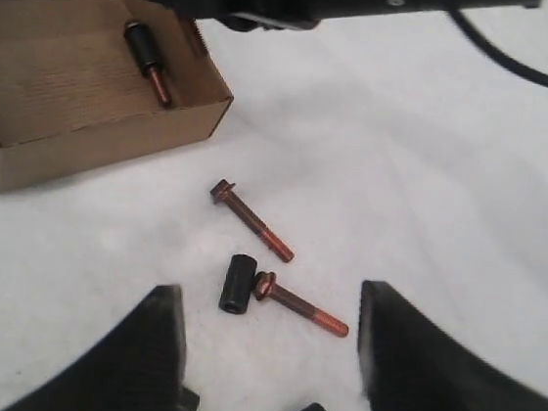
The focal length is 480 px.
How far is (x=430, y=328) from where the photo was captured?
0.308ft

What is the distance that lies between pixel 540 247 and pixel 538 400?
17.61 inches

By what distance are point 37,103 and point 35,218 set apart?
8.0 cm

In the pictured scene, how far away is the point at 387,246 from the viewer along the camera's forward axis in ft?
1.256

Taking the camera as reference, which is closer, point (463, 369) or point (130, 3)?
point (463, 369)

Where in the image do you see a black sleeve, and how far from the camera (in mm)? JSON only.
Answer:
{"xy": [237, 284], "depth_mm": 296}

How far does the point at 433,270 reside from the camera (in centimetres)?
39.2

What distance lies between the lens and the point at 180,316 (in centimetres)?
11.5

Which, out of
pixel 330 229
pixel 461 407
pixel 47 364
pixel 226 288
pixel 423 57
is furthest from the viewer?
pixel 423 57

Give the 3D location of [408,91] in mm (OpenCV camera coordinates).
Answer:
(136, -116, 489)

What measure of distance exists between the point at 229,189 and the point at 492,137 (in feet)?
1.081

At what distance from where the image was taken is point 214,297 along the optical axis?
0.302 meters

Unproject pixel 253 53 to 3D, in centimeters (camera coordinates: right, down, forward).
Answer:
(-1.8, -13.3, 41.7)

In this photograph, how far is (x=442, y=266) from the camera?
15.68 inches

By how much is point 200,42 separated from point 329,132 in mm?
141

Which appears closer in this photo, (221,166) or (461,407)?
(461,407)

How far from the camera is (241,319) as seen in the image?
11.94 inches

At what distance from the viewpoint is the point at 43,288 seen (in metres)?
0.262
